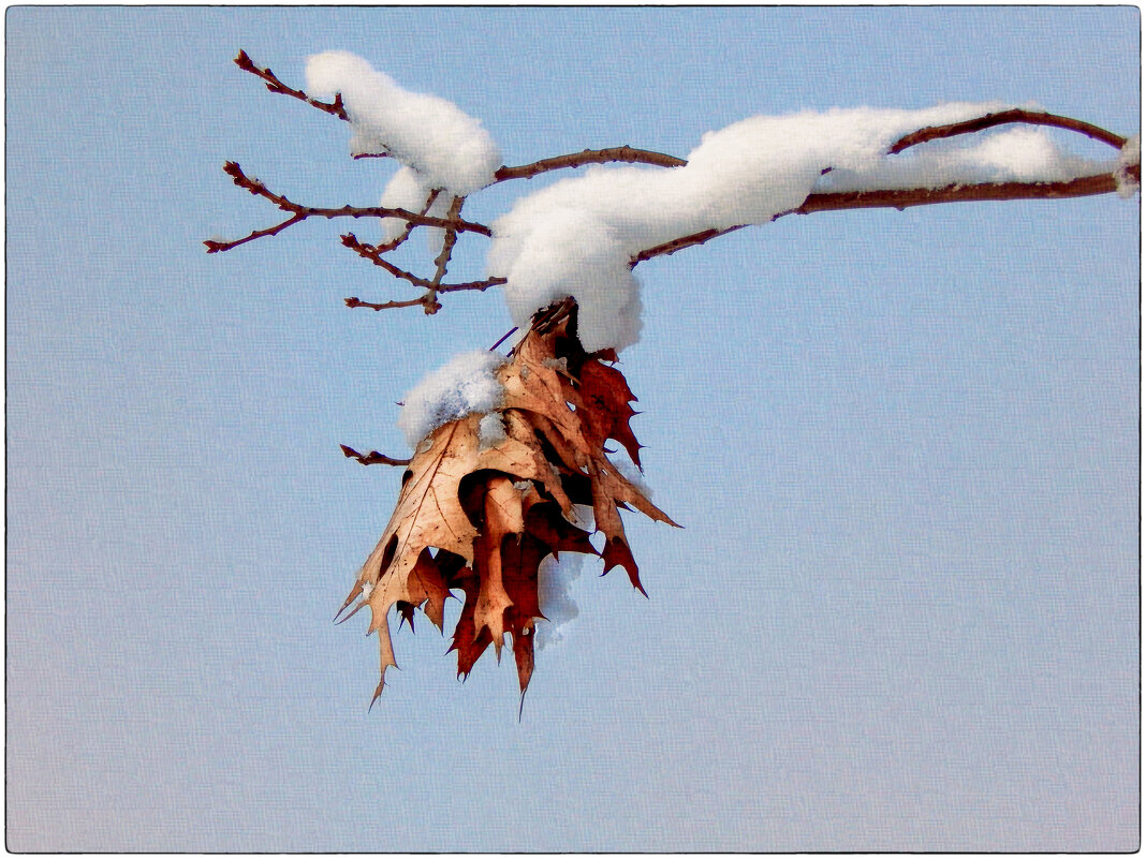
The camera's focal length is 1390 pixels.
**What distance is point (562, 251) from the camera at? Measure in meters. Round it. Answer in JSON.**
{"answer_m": 0.51}

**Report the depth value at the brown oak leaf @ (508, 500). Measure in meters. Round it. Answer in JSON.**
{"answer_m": 0.47}

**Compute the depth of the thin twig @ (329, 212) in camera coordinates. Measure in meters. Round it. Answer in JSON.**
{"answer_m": 0.53}

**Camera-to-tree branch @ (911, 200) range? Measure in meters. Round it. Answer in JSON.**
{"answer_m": 0.55}

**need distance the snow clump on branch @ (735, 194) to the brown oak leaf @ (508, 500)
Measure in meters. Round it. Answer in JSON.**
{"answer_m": 0.15}

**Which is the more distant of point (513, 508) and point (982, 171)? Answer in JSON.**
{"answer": "point (982, 171)"}

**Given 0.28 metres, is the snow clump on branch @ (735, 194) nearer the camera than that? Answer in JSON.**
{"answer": false}

